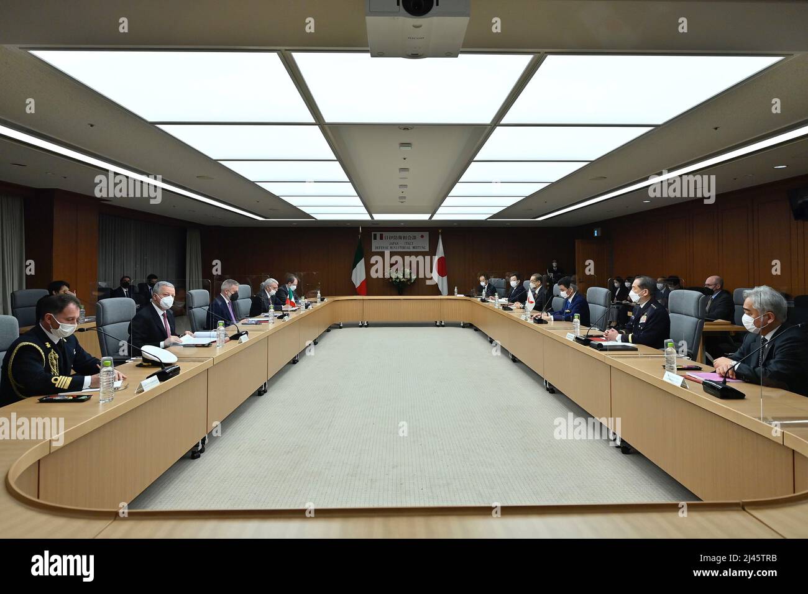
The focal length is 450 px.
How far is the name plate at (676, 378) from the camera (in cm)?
250.2
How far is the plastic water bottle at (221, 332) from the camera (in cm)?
391.0
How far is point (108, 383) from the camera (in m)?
2.229
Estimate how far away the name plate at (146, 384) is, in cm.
245.9
